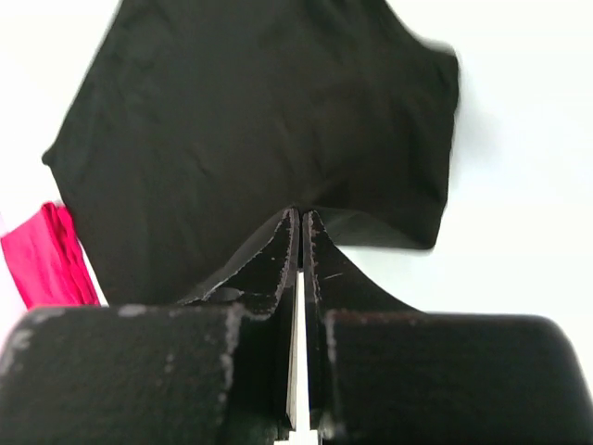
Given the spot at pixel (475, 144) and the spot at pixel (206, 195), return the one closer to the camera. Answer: spot at pixel (475, 144)
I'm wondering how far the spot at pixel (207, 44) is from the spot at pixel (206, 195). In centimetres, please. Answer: 15.9
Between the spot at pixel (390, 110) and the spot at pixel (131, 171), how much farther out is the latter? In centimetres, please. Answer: 19.6
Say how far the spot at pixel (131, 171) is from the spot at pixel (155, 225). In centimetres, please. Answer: 8.5
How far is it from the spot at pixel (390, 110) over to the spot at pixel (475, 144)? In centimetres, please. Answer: 6.7
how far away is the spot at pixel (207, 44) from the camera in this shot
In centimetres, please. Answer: 38.1
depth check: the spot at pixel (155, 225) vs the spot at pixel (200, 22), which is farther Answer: spot at pixel (155, 225)
